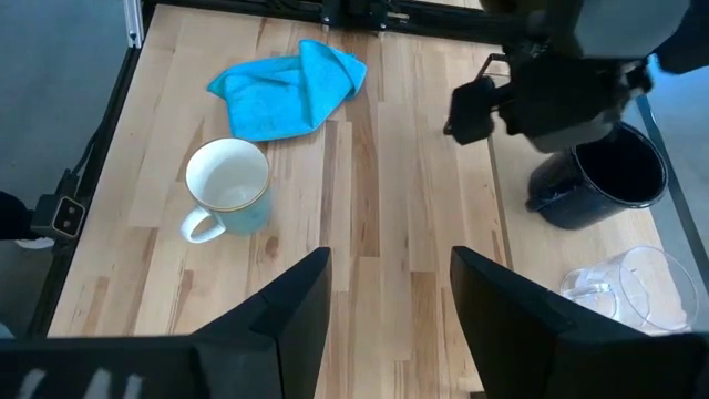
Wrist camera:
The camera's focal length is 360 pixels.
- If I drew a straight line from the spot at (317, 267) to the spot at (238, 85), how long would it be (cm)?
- About 57.8 centimetres, straight-line.
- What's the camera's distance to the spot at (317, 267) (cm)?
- Roughly 8.9 centimetres.
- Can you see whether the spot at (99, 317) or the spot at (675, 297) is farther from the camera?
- Farther: the spot at (99, 317)
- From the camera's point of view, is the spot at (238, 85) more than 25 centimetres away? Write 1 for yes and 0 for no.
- 1
